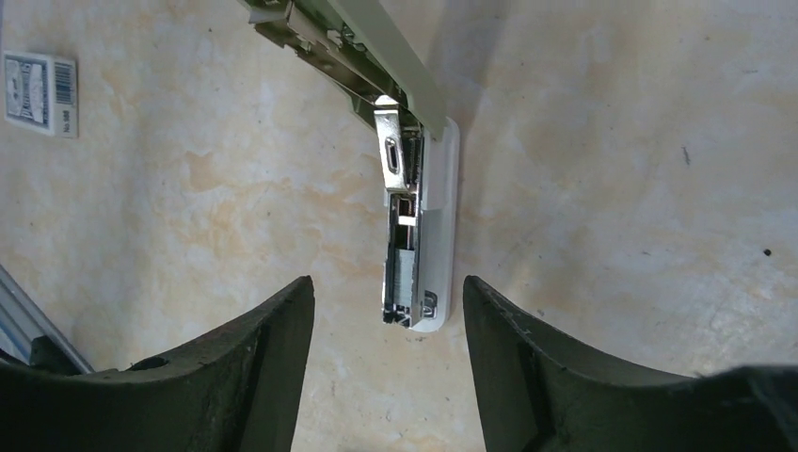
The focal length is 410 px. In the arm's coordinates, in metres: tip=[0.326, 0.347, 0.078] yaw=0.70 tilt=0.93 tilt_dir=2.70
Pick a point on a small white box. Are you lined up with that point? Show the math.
Small white box: pixel (39, 74)
Where the gripper would land if it went straight down: (443, 266)
Gap right in the image ≈ -0.357 m
Gap up in the image ≈ 0.138 m
Image right, in the arm's axes = (cos(yaw), sin(yaw)) = (cos(0.70), sin(0.70)) = (0.765, 0.644)
Image up, in the arm's axes = (-sin(yaw), cos(yaw)) = (-0.644, 0.765)
Move = gap right × image right + gap up × image up = -0.357 × (0.765, 0.644) + 0.138 × (-0.644, 0.765) = (-0.362, -0.124) m
New position = tip + move = (0.326, 0.347) + (-0.362, -0.124) = (-0.036, 0.223) m
Distance to move = √((-0.362)² + (-0.124)²) = 0.383 m
Lined up (within 0.02 m)? 0.383 ≥ 0.02, so no
